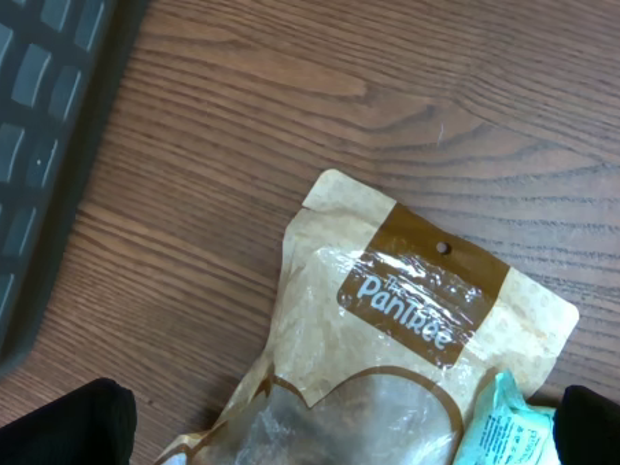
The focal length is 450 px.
Q: If someone said the brown Panitee snack pouch at (410,316) is to the right of the teal packet at (508,461) in this photo, would they be right?
A: No
Q: To check whether a tray fits between them, you run a ruler from the brown Panitee snack pouch at (410,316) toward the teal packet at (508,461). Which way in the picture does it point, left or right?
A: Right
